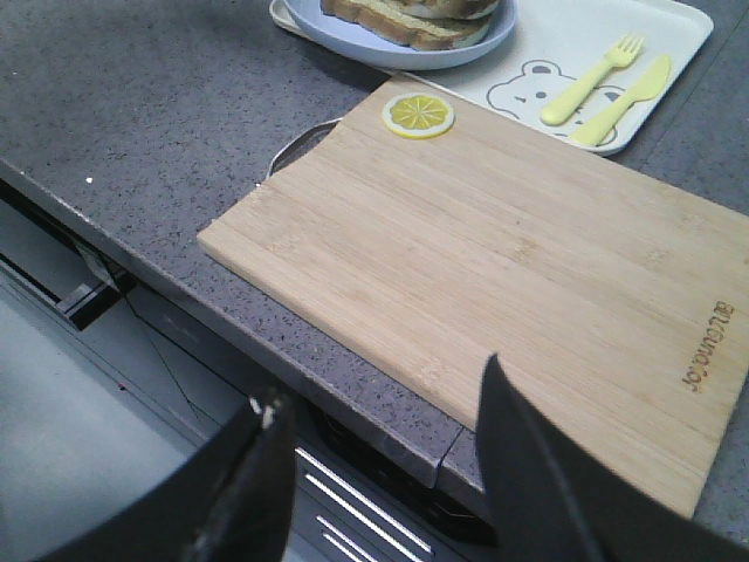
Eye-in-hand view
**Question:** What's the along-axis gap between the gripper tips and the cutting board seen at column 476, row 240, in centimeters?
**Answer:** Approx. 27.1 centimeters.

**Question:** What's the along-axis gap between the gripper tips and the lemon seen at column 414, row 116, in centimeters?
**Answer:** Approx. 37.6 centimeters.

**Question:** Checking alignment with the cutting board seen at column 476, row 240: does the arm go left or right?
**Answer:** My answer: right.

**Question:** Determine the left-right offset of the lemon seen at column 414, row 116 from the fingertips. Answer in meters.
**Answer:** Something like 0.029 meters right.

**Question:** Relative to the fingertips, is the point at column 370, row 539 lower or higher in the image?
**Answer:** The point at column 370, row 539 is lower in the image.

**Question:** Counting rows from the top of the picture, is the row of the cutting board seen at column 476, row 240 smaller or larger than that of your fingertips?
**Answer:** The row number is smaller for the cutting board seen at column 476, row 240.

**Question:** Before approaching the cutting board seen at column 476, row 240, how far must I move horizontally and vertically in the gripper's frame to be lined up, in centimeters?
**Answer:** You'd move 6.6 centimeters right and 4.8 centimeters down.

